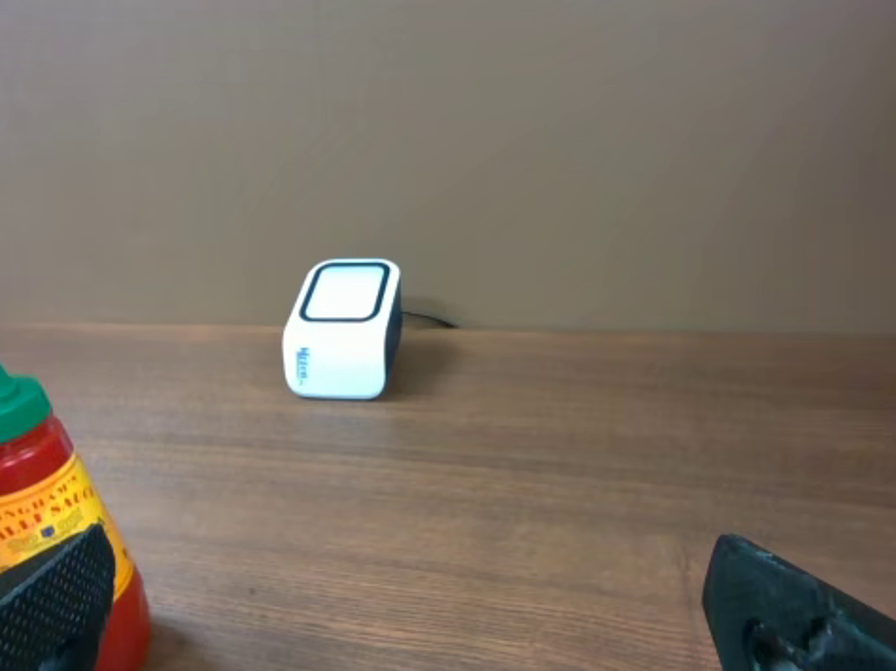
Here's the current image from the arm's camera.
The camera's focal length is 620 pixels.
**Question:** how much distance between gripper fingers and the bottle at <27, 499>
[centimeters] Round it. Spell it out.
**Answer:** Twenty-one centimetres.

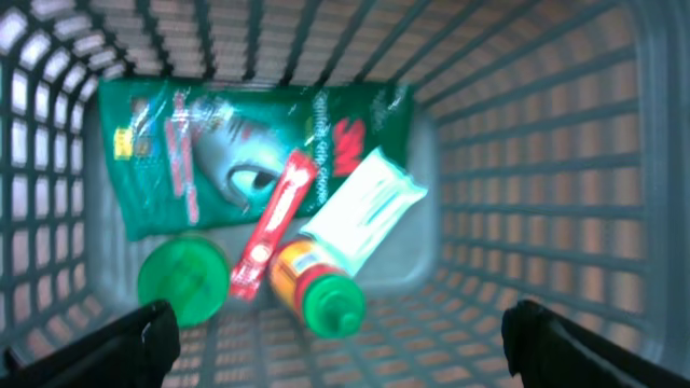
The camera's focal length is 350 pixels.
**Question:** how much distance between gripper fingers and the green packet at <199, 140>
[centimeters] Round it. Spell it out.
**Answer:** Twenty-six centimetres.

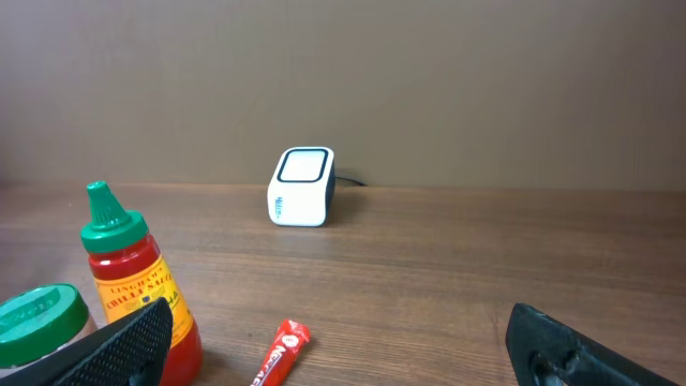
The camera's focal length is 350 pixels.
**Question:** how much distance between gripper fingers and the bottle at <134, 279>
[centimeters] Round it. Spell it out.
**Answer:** Twenty-one centimetres.

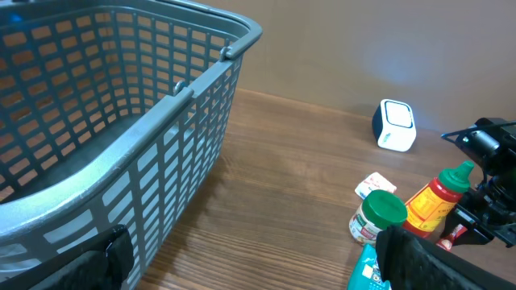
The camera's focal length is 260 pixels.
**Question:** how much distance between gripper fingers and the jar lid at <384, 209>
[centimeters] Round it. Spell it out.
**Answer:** Thirty-nine centimetres.

